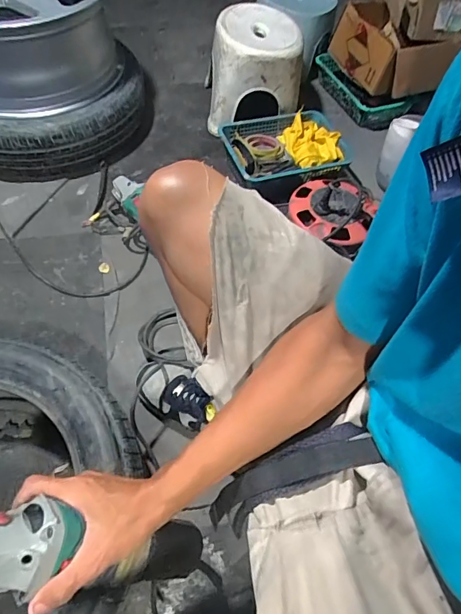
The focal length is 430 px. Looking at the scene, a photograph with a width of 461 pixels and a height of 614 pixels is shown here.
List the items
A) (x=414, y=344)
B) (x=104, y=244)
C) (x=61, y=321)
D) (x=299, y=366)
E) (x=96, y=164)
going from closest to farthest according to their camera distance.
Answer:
(x=414, y=344) → (x=299, y=366) → (x=61, y=321) → (x=104, y=244) → (x=96, y=164)

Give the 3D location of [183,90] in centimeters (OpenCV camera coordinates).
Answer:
(-14.5, -66.8, 129.8)

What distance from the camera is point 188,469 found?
41.8 centimetres

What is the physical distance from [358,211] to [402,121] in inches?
10.90

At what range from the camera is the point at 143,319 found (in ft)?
2.888

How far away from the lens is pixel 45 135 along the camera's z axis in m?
0.972

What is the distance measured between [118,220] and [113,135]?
0.235m

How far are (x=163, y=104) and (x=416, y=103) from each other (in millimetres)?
735

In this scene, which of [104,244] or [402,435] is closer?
[402,435]

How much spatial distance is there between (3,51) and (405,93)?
1.016 meters

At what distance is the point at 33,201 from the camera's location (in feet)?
3.456

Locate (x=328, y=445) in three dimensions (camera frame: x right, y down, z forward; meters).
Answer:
(0.090, 0.126, 0.395)

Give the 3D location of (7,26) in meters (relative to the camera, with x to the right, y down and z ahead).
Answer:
(-0.438, -0.552, 0.820)

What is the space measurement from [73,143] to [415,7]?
0.951 m

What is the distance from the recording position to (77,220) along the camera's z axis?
100.3 cm

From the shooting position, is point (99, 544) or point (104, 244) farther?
point (104, 244)

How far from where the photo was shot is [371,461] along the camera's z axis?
0.390 metres

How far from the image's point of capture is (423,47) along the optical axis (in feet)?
3.673

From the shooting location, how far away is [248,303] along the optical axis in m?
0.452

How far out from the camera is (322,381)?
412mm

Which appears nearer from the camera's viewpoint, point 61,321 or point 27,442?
point 27,442

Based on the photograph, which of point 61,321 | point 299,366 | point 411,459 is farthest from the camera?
point 61,321

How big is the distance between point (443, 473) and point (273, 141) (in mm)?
981
